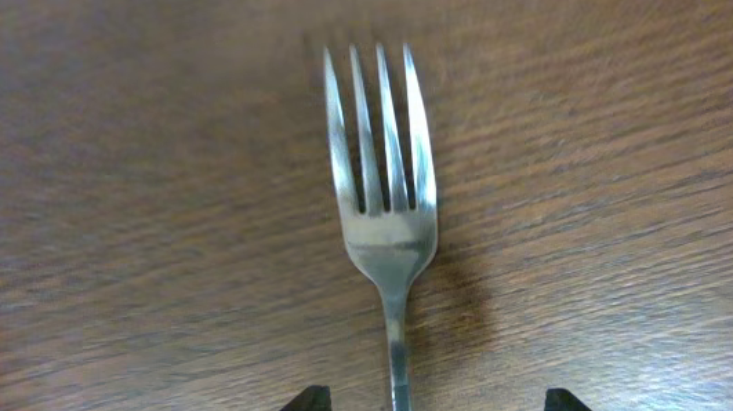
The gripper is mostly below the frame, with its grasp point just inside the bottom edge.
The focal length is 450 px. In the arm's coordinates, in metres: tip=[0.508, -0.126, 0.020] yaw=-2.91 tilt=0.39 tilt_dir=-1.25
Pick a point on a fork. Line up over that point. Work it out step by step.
Fork: at (388, 233)
Where the gripper would land: (435, 370)
Offset right in the picture ≈ -0.013 m
Offset up in the picture ≈ 0.036 m
Picture right, in the arm's axes = (cos(yaw), sin(yaw)) = (cos(-2.91), sin(-2.91)) = (-0.973, -0.230)
Picture up, in the arm's axes = (-sin(yaw), cos(yaw)) = (0.230, -0.973)
Move = offset right × picture right + offset up × picture up = -0.013 × (-0.973, -0.230) + 0.036 × (0.230, -0.973) = (0.021, -0.032) m
Target = tip + move = (0.508, -0.126) + (0.021, -0.032) = (0.529, -0.158) m
Length of the move = √(0.021² + (-0.032)²) = 0.038 m
Lined up before moving (within 0.02 m)? 0.038 ≥ 0.02, so no
